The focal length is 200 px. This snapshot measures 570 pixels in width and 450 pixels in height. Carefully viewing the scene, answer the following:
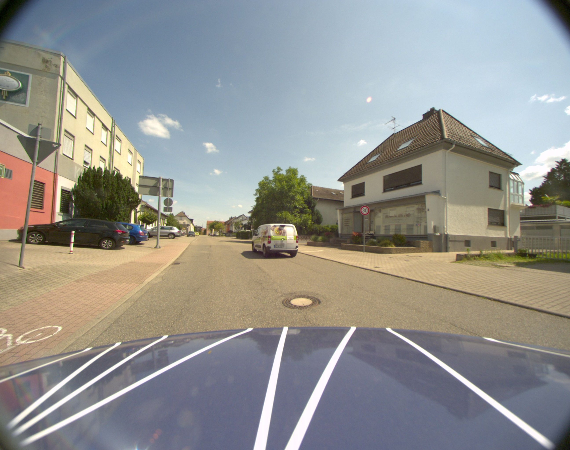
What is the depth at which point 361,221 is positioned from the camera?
20040 millimetres

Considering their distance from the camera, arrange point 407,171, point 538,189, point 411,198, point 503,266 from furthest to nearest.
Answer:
point 538,189
point 407,171
point 411,198
point 503,266

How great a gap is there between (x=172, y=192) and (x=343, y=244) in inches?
533

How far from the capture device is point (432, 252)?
1310cm

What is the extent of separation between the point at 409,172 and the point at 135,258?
19.0 meters

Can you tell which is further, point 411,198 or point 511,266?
point 411,198

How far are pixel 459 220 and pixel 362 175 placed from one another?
8.83 m

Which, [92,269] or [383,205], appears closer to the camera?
[92,269]

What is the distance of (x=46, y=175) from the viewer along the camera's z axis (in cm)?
1146

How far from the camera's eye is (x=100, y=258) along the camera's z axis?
8790mm

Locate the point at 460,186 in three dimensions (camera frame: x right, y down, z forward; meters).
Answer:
(12.35, -2.87, 14.16)

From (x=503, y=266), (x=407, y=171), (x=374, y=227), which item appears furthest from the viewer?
(x=374, y=227)

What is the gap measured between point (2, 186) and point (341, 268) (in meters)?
15.5

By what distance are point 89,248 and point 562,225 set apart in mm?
43811

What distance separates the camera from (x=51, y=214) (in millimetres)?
12000

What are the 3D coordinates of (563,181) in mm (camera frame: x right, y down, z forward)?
(67229, -11174, 48563)

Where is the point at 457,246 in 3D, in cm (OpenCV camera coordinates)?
(1179, 130, 1377)

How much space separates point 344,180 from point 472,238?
12044mm

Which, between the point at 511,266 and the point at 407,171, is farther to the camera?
the point at 407,171

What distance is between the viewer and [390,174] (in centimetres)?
1723

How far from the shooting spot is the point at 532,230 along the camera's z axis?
81.6 ft

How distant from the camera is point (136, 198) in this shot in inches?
622

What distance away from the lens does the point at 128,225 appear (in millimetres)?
13476
